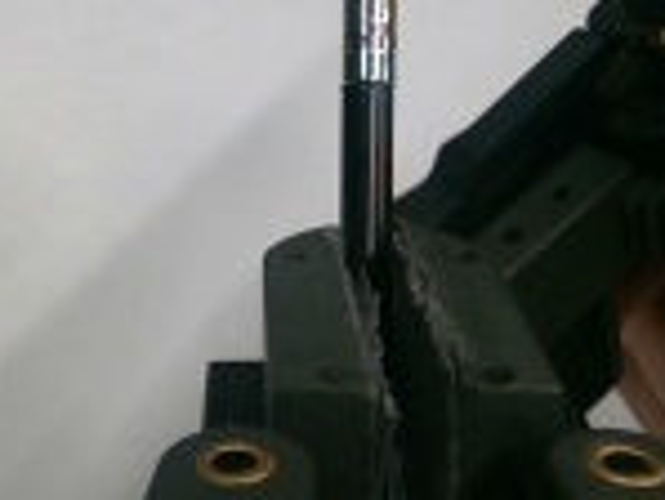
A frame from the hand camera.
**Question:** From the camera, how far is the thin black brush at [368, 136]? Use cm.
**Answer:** Depth: 9.7 cm.

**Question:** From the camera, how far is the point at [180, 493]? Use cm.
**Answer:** Depth: 6.3 cm.

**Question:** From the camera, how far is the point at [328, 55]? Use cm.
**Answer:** Depth: 38.8 cm.

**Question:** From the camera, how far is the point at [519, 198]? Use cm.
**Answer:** Depth: 16.4 cm.

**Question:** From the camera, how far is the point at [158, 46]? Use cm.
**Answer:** Depth: 36.6 cm.

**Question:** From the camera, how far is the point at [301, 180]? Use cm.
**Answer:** Depth: 32.8 cm.

